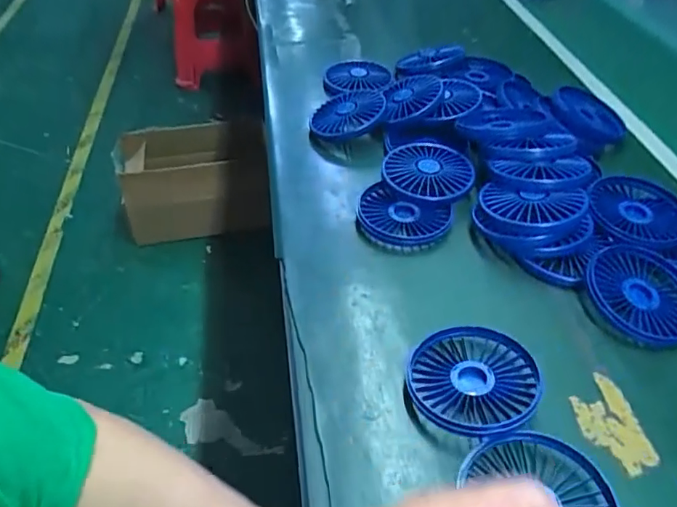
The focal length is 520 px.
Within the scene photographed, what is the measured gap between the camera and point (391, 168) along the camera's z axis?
515 mm

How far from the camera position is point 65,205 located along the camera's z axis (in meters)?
1.410

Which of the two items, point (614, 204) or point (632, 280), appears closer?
point (632, 280)

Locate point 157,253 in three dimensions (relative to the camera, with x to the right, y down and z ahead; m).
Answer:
(-0.465, 0.001, 1.336)

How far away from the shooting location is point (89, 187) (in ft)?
4.676

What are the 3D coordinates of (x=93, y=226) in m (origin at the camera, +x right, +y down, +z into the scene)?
(-0.649, -0.072, 1.370)

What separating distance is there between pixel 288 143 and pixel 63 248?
1030 millimetres

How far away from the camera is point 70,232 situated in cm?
138.3

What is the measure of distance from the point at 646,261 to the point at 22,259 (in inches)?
53.61

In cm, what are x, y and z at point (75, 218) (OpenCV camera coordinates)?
(-70.8, -9.3, 139.1)

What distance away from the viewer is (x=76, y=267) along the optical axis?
4.290 ft

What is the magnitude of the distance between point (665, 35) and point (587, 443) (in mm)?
935

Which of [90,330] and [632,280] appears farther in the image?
[90,330]

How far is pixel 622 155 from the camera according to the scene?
0.570m

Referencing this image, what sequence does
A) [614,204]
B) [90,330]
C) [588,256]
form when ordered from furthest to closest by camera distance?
[90,330], [614,204], [588,256]

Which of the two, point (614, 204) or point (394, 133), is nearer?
point (614, 204)

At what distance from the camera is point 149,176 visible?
1.237 metres

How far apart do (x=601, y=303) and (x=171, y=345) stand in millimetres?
971

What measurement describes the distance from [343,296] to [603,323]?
20.3cm

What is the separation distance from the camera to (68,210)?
139.0cm

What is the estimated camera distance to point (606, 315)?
0.407 meters

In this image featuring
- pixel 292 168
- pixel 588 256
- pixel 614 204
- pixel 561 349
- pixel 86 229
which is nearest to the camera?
pixel 561 349

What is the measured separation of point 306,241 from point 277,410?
2.263 feet
